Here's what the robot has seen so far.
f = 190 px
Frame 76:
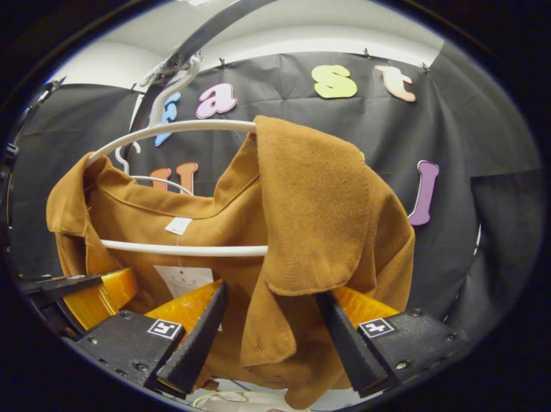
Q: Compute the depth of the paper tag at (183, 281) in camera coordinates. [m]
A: 0.131m
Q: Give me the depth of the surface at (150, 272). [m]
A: 0.134m
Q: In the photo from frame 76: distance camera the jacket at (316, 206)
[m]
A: 0.088m
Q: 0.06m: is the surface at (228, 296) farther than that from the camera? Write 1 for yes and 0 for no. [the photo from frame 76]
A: 1
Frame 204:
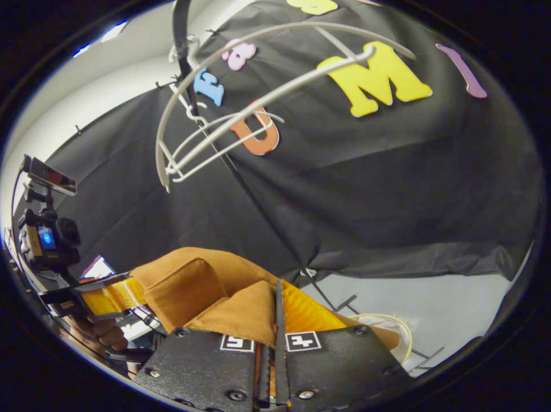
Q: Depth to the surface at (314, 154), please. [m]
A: 0.747m
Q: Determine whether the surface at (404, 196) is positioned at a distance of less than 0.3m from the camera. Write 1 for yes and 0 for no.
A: 0
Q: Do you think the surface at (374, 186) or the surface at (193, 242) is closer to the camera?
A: the surface at (374, 186)
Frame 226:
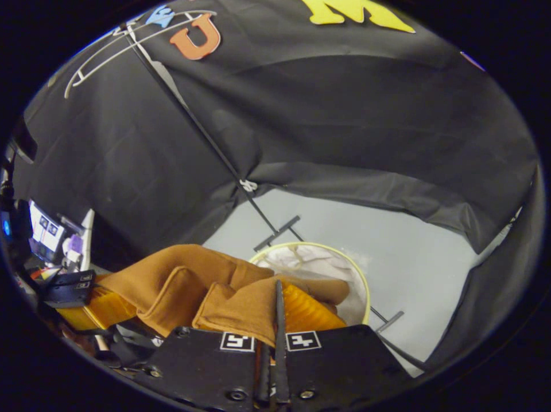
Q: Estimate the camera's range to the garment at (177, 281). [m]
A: 0.106m
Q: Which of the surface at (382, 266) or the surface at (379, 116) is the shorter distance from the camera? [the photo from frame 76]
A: the surface at (382, 266)
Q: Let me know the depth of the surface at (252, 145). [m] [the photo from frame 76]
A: 0.114m
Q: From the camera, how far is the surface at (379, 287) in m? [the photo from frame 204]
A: 0.957m
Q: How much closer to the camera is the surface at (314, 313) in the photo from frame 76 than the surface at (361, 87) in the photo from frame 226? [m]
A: 0.318m
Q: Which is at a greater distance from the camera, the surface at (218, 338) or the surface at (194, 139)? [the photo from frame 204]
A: the surface at (194, 139)
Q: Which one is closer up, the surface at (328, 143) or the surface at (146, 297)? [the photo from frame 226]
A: the surface at (146, 297)
